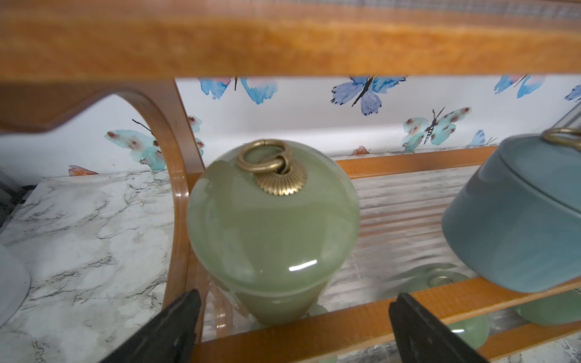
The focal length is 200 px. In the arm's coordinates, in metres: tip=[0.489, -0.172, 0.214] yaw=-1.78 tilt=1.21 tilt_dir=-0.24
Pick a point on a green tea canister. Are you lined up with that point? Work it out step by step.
Green tea canister: pixel (273, 227)
Spot straight below the gripper: (293, 300)
Offset right in the image ≈ -0.011 m
Offset up in the image ≈ 0.012 m
Image right, in the arm's axes = (cos(yaw), sin(yaw)) = (cos(-1.78), sin(-1.78)) = (-0.208, -0.978)
Image up, in the arm's axes = (-sin(yaw), cos(yaw)) = (0.978, -0.208)
Move = offset right * image right + offset up * image up = -0.011 * (-0.208, -0.978) + 0.012 * (0.978, -0.208) = (0.014, 0.008) m
Goal = tip + move = (0.489, -0.172) + (0.014, 0.008) = (0.503, -0.164) m
Distance to move = sqrt(0.014^2 + 0.008^2) = 0.016 m
Lined up (within 0.02 m)? 0.016 < 0.02, so yes
